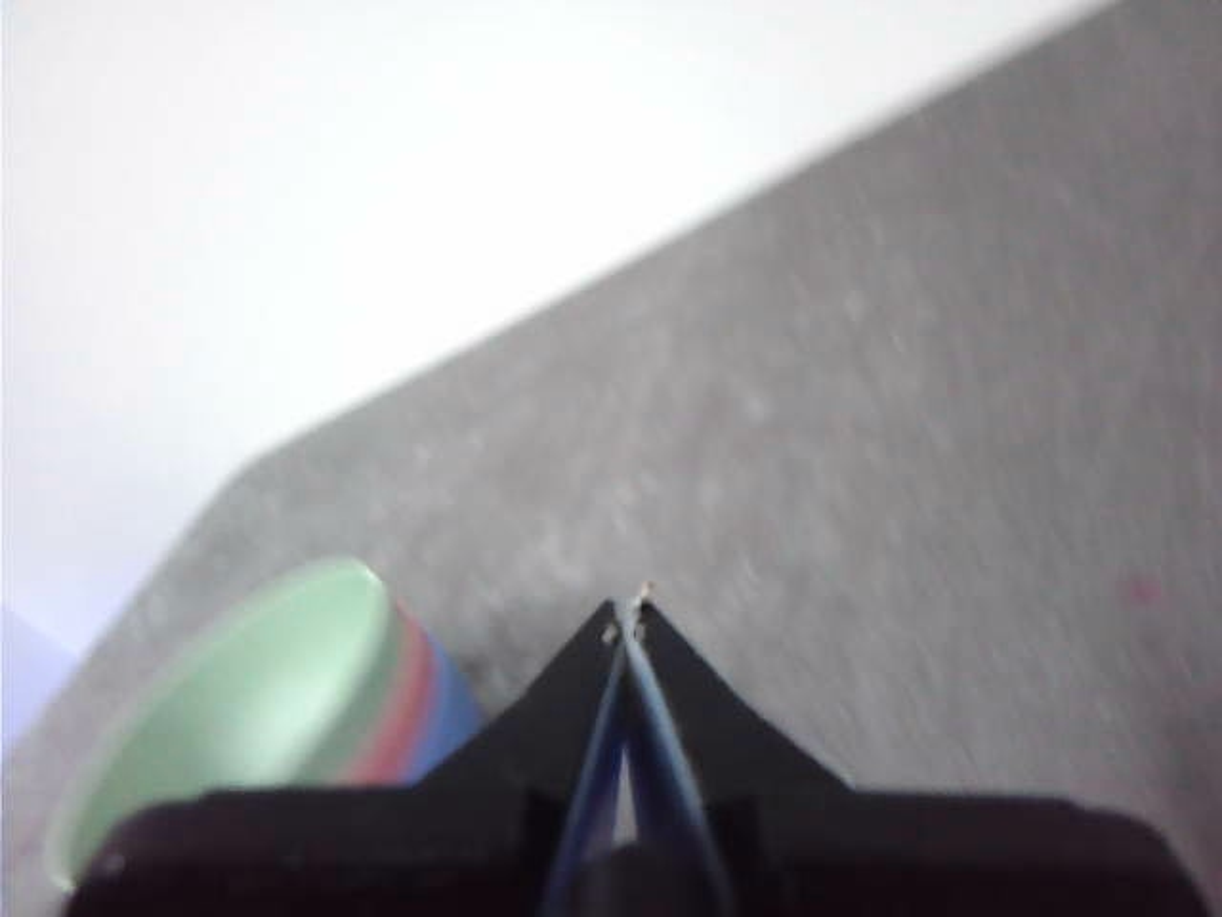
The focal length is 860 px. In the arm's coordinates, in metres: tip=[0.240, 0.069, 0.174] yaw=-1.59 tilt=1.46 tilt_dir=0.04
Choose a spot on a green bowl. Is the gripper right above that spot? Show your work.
Green bowl: pixel (270, 702)
Going straight down, the gripper lands: below the picture
Offset right in the picture ≈ -0.259 m
Offset up in the picture ≈ 0.209 m
Picture right, in the arm's axes = (cos(yaw), sin(yaw)) = (cos(-1.59), sin(-1.59)) = (-0.019, -1.000)
Picture up, in the arm's axes = (-sin(yaw), cos(yaw)) = (1.000, -0.019)
Move = offset right × picture right + offset up × picture up = -0.259 × (-0.019, -1.000) + 0.209 × (1.000, -0.019) = (0.214, 0.255) m
New position = tip + move = (0.240, 0.069) + (0.214, 0.255) = (0.454, 0.324) m
Distance to move = √(0.214² + 0.255²) = 0.333 m
Lined up (within 0.02 m)? 0.333 ≥ 0.02, so no
